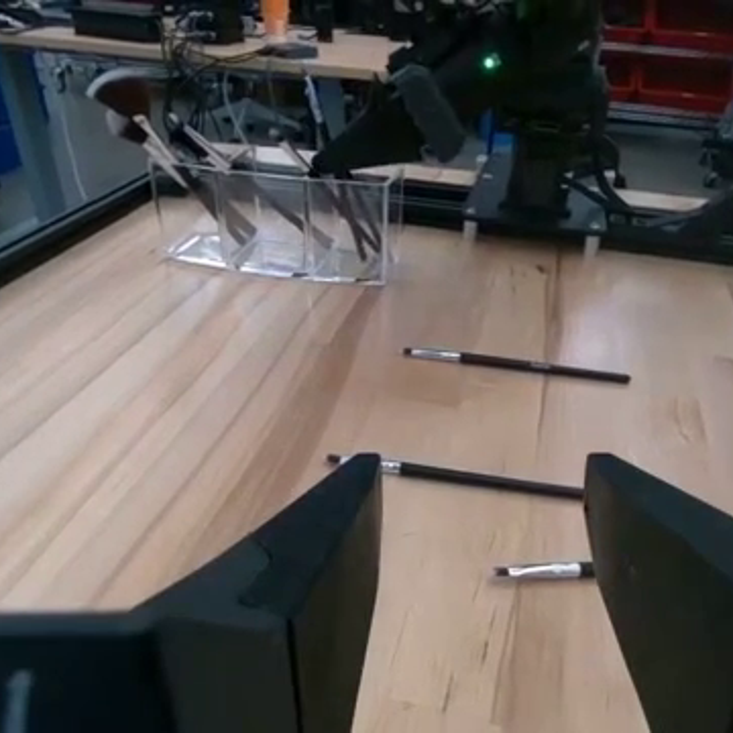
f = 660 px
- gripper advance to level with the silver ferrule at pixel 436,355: 30 centimetres
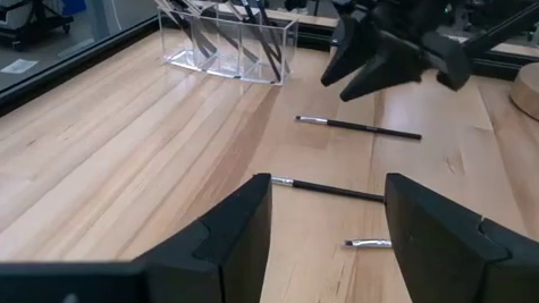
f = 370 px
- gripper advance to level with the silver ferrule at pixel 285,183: 20 centimetres
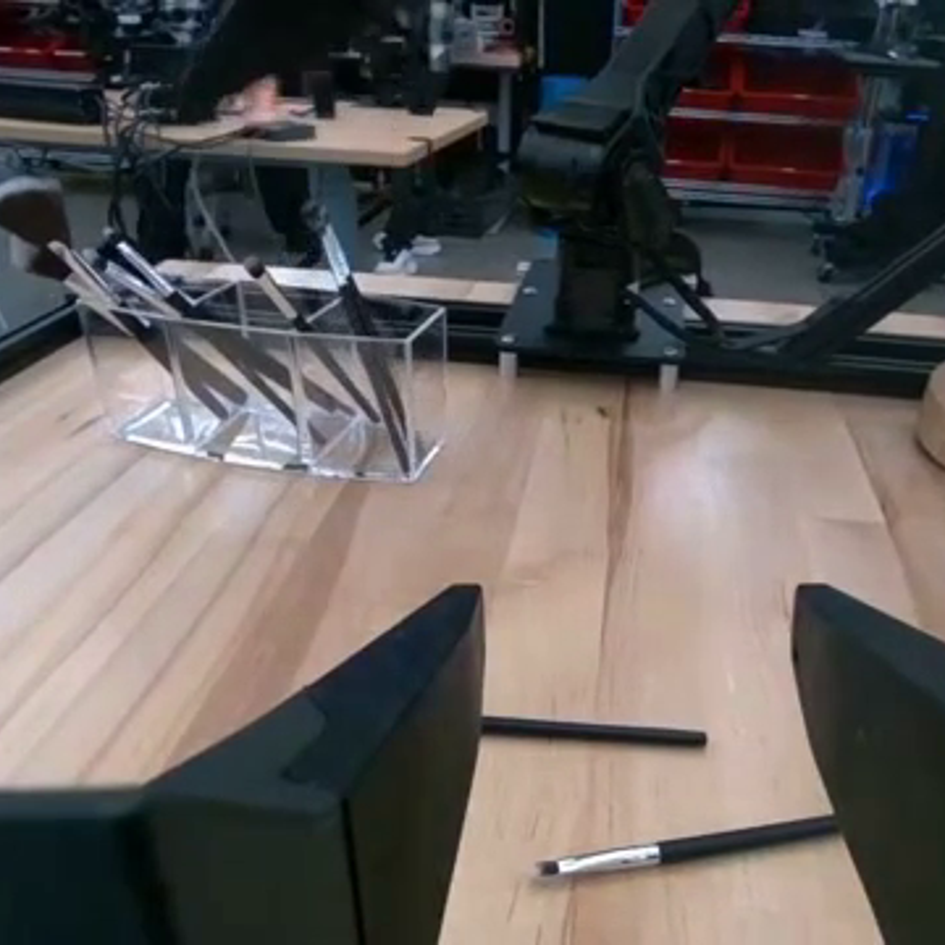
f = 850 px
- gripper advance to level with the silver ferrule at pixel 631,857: 10 centimetres
